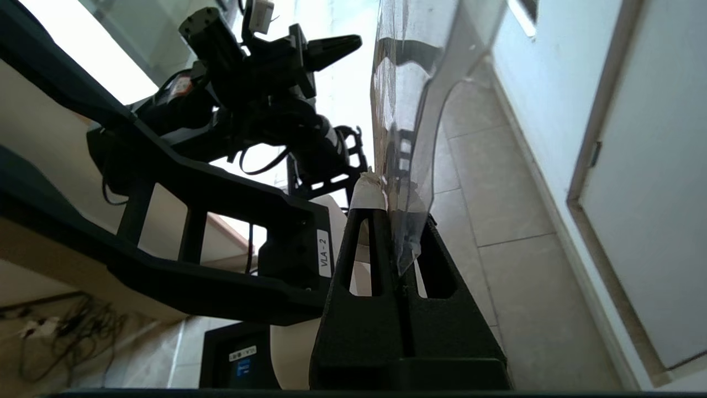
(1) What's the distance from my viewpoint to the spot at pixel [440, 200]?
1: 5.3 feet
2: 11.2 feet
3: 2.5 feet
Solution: 1: 5.3 feet
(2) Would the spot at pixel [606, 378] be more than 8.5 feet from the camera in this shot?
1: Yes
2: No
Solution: 2: No
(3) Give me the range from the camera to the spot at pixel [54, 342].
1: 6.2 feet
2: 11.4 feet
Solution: 1: 6.2 feet
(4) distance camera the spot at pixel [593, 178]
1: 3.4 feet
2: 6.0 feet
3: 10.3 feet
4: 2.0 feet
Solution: 1: 3.4 feet
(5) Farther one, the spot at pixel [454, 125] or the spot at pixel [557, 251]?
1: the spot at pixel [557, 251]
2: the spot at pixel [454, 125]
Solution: 2: the spot at pixel [454, 125]
